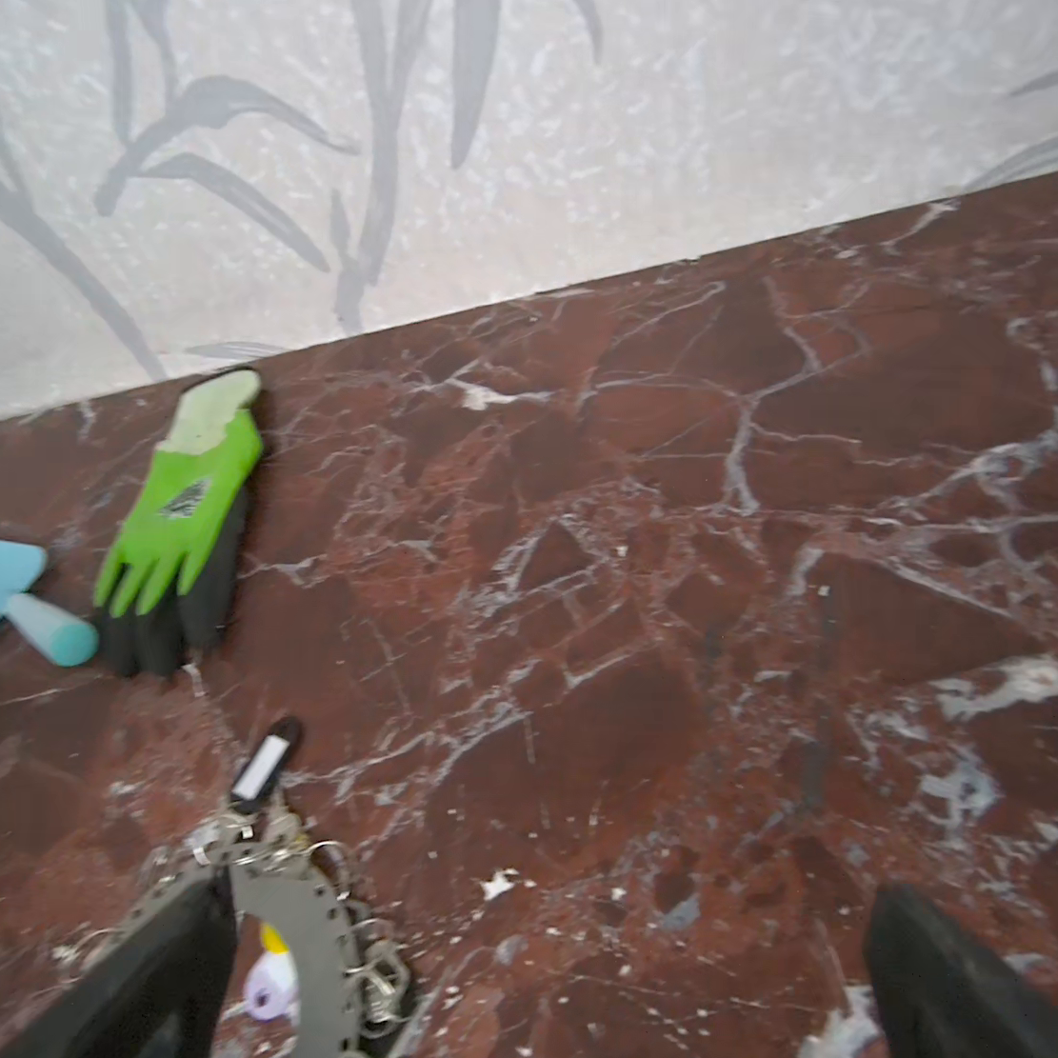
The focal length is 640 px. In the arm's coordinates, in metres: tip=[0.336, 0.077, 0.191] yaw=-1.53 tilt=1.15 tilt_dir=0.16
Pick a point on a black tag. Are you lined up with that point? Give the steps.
Black tag: pixel (266, 761)
Where the gripper would land, going straight down: (666, 1015)
Error right in the picture ≈ -0.191 m
Error up in the picture ≈ 0.108 m
Picture right, in the arm's axes = (cos(yaw), sin(yaw)) = (cos(-1.53), sin(-1.53)) = (0.041, -0.999)
Picture up, in the arm's axes = (-sin(yaw), cos(yaw)) = (0.999, 0.041)
Move = error right · picture right + error up · picture up = -0.191 · (0.041, -0.999) + 0.108 · (0.999, 0.041) = (0.100, 0.195) m
Goal = tip + move = (0.336, 0.077) + (0.100, 0.195) = (0.436, 0.272) m
Length of the move = √(0.100² + 0.195²) = 0.219 m
Lined up (within 0.02 m)? 0.219 ≥ 0.02, so no
